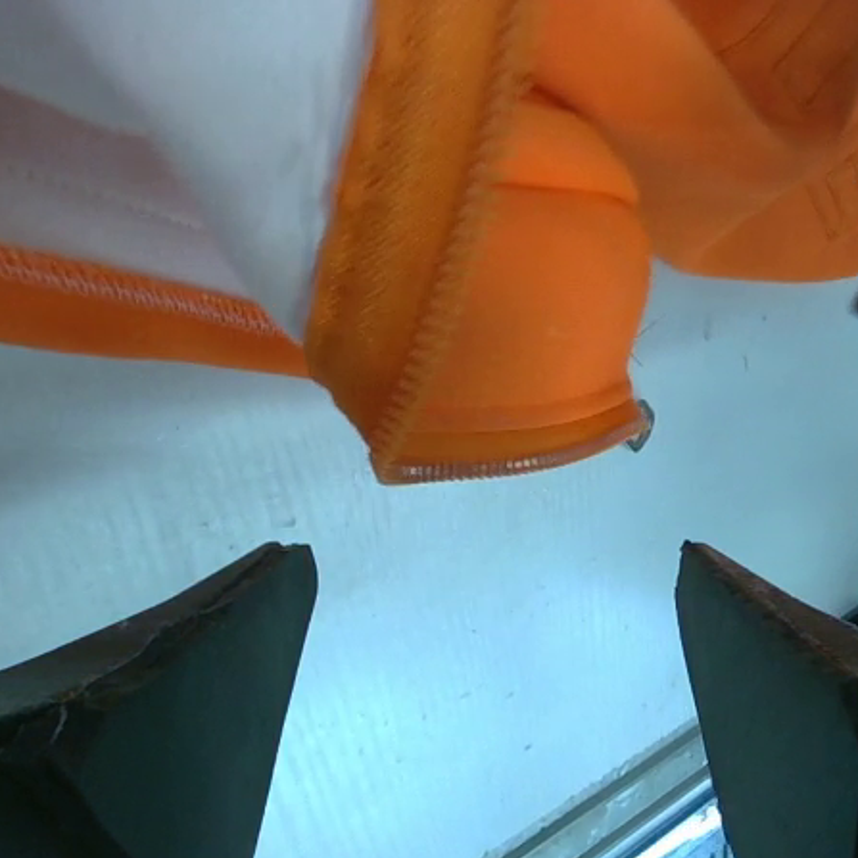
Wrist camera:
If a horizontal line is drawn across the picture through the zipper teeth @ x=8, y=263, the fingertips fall below it.
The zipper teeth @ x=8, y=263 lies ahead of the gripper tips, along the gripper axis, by 5.7 cm.
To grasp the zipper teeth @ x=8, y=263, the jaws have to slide left.
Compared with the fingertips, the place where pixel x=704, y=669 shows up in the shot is lower.
